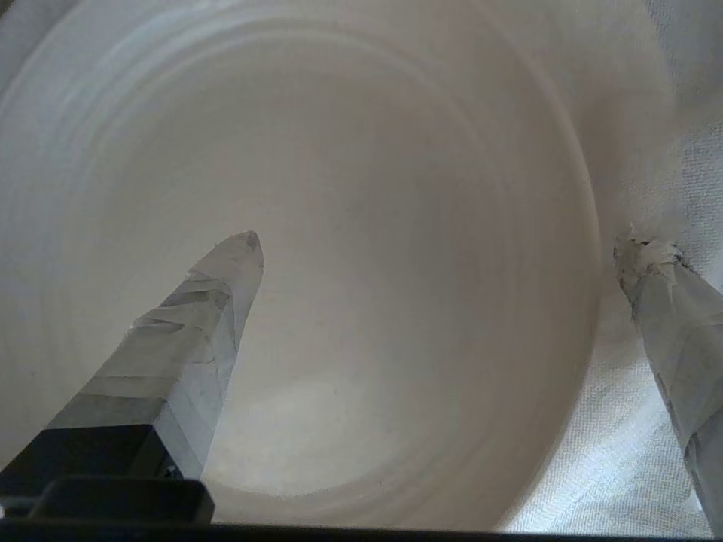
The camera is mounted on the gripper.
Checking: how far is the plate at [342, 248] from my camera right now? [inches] 6.1
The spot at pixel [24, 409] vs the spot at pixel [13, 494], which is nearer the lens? spot at pixel [13, 494]
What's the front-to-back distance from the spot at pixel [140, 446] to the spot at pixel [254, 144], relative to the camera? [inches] 3.2
